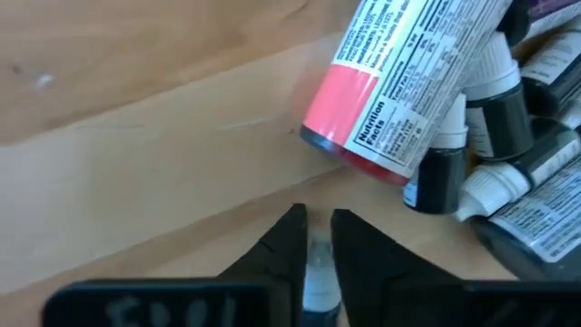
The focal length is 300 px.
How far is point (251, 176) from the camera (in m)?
0.10
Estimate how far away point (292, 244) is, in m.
0.07
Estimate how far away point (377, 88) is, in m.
0.07
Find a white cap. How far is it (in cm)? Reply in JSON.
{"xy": [495, 186], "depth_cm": 10.2}
